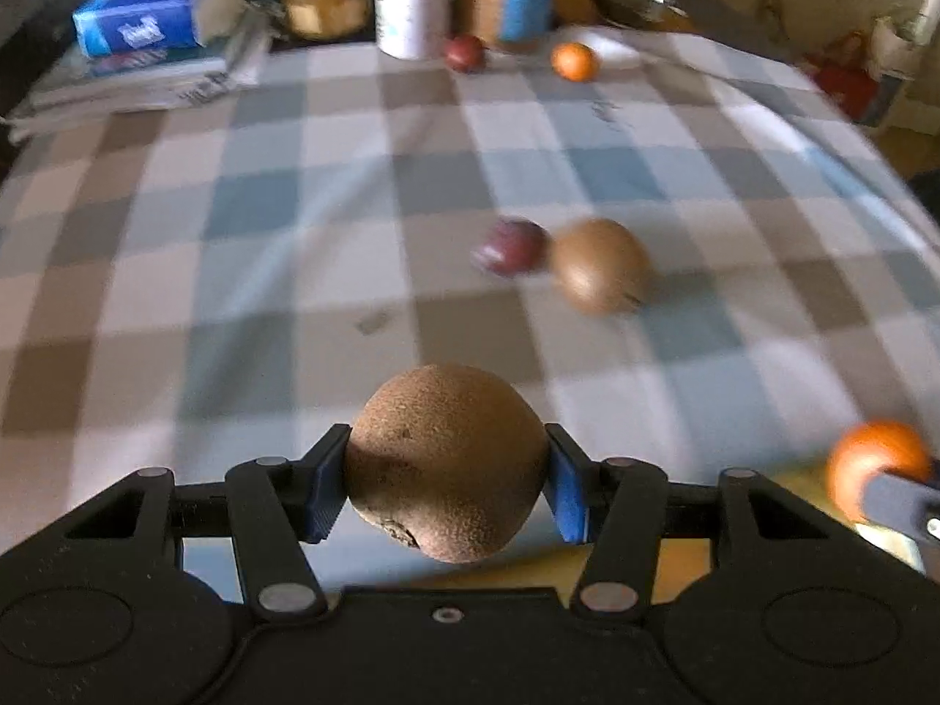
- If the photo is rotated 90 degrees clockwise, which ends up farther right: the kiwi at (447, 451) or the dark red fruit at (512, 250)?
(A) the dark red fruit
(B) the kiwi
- (A) the dark red fruit
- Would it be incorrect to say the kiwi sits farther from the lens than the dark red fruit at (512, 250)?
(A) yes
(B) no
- (A) yes
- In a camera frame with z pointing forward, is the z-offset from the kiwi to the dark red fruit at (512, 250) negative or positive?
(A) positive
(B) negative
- (A) positive
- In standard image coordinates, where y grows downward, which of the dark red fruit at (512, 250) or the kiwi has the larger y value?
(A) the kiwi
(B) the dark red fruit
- (A) the kiwi
